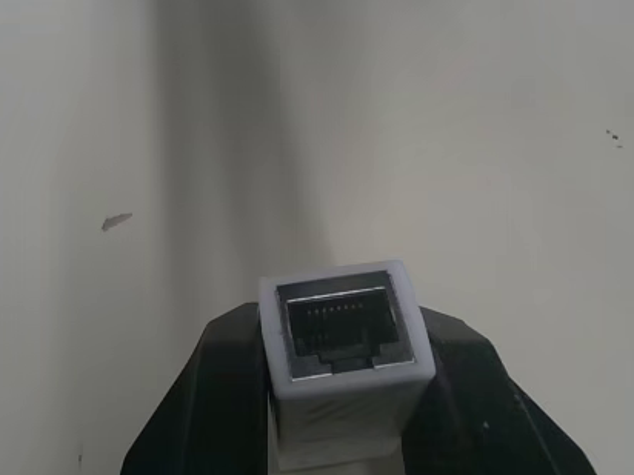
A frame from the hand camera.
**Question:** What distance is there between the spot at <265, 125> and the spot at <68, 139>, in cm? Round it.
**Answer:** approximately 4 cm

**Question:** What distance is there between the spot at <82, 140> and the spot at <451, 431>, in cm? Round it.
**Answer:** approximately 10 cm

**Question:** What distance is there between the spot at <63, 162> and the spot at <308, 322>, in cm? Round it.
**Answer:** approximately 8 cm

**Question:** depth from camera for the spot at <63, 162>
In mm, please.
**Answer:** approximately 128 mm

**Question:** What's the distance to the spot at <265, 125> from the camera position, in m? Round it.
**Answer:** approximately 0.14 m

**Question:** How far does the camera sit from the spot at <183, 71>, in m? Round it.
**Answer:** approximately 0.14 m

